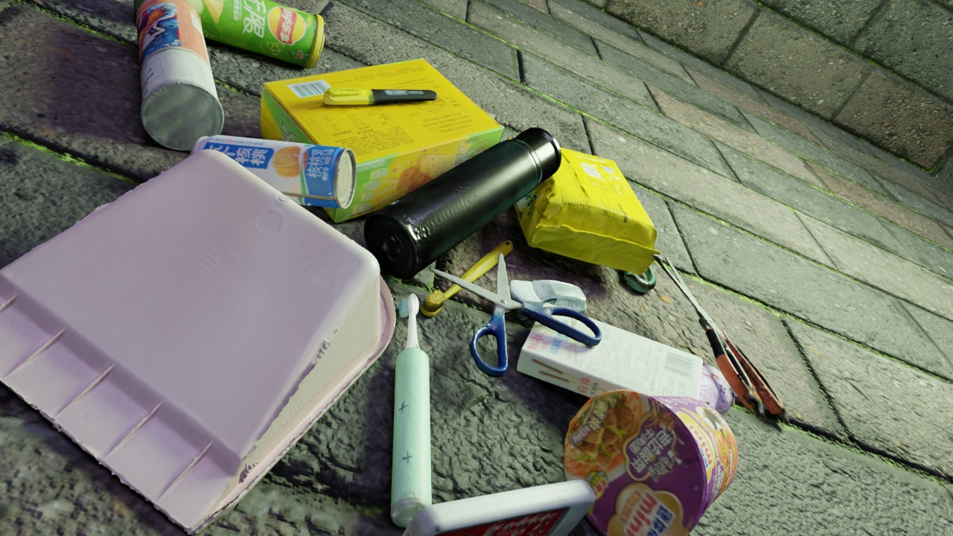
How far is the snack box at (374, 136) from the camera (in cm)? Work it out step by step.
Edge pixels: (329, 216), (496, 121)
Actual size across the line of sight ≈ 20.6 cm
Size in pixels = √((496 − 329)² + (216 − 121)²) = 192 px
Focal length ≈ 680 px
Distance = focal length × actual size / size in pixels = 680 × 20.6 / 192 = 73.0 cm
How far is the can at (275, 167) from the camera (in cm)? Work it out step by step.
Edge pixels: (191, 151), (356, 169)
Actual size across the line of sight ≈ 14.5 cm
Size in pixels = √((356 − 191)² + (169 − 151)²) = 166 px
Distance = focal length × actual size / size in pixels = 680 × 14.5 / 166 = 59.4 cm
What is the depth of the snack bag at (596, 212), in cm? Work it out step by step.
Edge pixels: (517, 203), (656, 240)
Actual size across the line of sight ≈ 17.8 cm
Size in pixels = √((656 − 517)² + (240 − 203)²) = 144 px
Distance = focal length × actual size / size in pixels = 680 × 17.8 / 144 = 84.1 cm
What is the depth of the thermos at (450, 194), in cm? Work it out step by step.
Edge pixels: (375, 257), (556, 140)
Actual size across the line of sight ≈ 22.0 cm
Size in pixels = √((556 − 375)² + (257 − 140)²) = 216 px
Distance = focal length × actual size / size in pixels = 680 × 22.0 / 216 = 69.3 cm
